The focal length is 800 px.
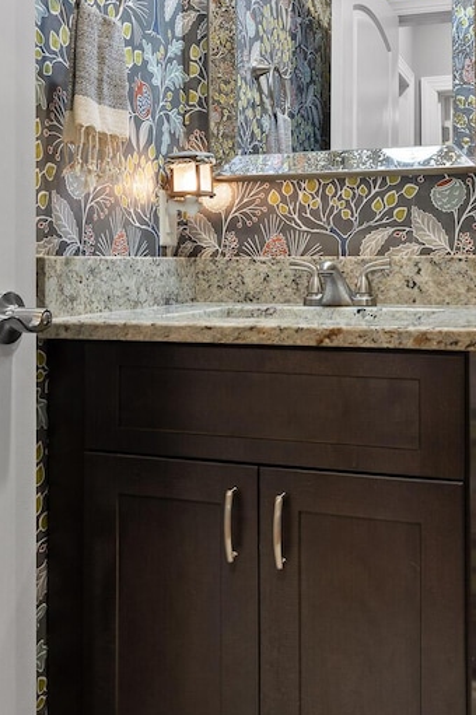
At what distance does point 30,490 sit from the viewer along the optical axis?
1115 mm

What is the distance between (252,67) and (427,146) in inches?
19.8

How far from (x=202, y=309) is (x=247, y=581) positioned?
69cm

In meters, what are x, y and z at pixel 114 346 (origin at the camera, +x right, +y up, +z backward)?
(-0.22, 0.02, -1.46)

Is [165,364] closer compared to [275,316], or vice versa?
[165,364]

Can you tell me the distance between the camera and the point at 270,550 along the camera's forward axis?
4.51ft

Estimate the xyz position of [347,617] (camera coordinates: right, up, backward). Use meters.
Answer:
(0.18, -0.41, -1.33)

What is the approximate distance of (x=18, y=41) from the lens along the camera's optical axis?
1013mm

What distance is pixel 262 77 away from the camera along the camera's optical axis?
1.94 m

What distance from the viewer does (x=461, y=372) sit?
3.98ft

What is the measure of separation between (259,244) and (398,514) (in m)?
0.89

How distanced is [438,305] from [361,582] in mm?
701

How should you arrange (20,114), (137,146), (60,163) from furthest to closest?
(137,146)
(60,163)
(20,114)

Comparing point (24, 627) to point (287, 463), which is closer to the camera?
point (24, 627)

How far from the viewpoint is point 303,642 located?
53.8 inches

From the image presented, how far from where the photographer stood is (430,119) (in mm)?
1755

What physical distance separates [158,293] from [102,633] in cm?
73

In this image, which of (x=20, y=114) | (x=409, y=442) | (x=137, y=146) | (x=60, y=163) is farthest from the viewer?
(x=137, y=146)

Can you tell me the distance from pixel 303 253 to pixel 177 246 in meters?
0.33

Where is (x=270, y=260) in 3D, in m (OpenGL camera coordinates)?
(0.08, 0.24, -1.95)

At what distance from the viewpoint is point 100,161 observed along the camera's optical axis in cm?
167

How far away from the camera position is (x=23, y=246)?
1.06m
